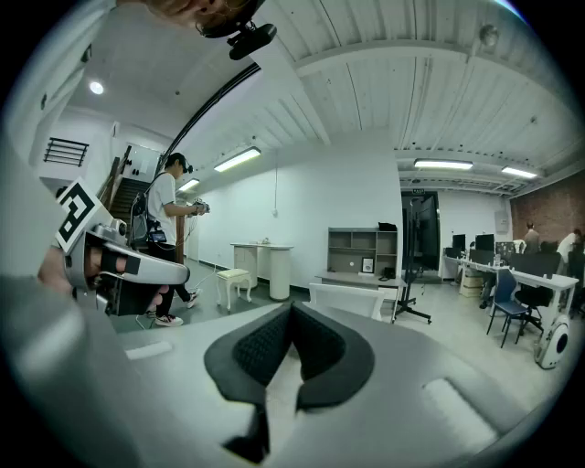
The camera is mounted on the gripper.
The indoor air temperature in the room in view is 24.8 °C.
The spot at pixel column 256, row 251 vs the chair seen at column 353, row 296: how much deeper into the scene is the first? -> approx. 5.1 feet
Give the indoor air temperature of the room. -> 24.8 °C
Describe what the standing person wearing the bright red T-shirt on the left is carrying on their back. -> The standing person on the left is actually wearing a white T-shirt, and they have a backpack on their back.
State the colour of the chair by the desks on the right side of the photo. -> The chair by the desks on the right is blue.
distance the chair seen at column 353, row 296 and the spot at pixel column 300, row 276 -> approx. 4.8 feet
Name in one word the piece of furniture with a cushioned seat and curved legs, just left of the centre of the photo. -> Stool
